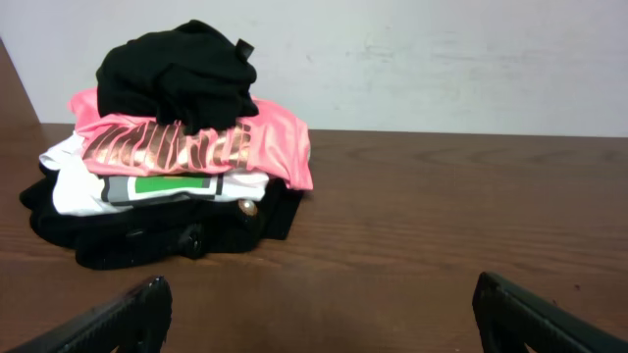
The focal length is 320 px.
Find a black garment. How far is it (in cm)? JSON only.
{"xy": [175, 76], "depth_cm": 29.2}
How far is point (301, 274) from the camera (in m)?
0.315
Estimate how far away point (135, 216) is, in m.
0.300
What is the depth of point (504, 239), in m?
0.364
